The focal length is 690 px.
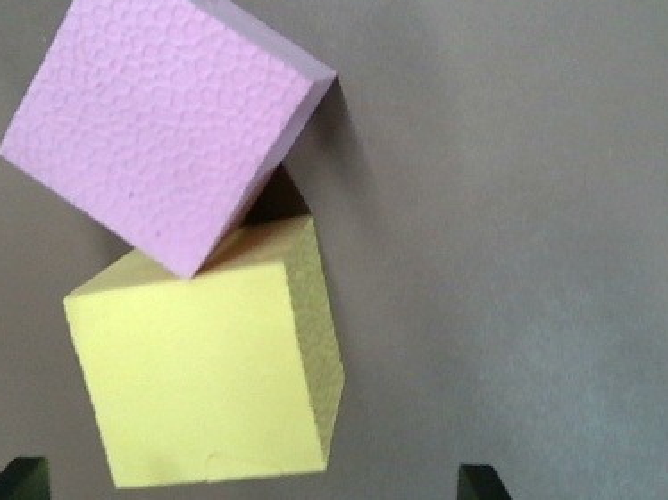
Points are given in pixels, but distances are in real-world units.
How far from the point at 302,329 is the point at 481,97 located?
9.2 cm

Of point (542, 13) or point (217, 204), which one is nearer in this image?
point (217, 204)

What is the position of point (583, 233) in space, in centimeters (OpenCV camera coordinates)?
(7.9, -0.5, 22.4)

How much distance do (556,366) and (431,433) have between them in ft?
0.161

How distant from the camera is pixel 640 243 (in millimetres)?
223

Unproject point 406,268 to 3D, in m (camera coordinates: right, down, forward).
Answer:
(0.024, 0.006, 0.233)

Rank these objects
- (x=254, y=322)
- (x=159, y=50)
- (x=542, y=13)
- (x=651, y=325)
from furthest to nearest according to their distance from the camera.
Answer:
(x=651, y=325) > (x=542, y=13) > (x=254, y=322) > (x=159, y=50)

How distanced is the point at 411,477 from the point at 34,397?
146 mm

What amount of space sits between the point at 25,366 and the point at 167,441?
98 millimetres

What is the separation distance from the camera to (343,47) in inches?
8.51

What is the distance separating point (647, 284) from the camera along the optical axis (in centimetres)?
22.7

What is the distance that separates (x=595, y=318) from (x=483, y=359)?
0.127ft

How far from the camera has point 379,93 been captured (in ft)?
0.718

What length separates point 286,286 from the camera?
6.95 inches

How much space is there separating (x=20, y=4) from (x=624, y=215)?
0.680ft

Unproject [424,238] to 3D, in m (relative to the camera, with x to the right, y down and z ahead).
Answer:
(0.029, -0.004, 0.230)

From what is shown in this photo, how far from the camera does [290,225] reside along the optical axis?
8.60 inches

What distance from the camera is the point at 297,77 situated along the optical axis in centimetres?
15.7

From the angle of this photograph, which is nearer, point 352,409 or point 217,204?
point 217,204

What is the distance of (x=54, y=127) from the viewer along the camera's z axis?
0.168 metres

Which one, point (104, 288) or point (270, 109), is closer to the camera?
point (270, 109)

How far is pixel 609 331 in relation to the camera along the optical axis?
9.13 inches

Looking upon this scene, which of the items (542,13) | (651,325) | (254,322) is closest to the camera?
(254,322)
